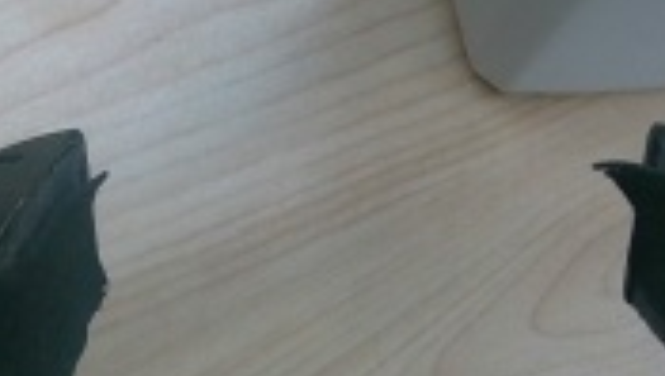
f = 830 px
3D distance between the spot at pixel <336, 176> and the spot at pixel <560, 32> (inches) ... 2.8
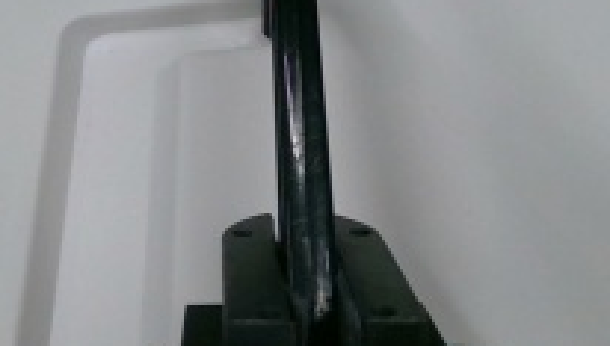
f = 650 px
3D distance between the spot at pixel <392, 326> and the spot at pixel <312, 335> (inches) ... 0.6
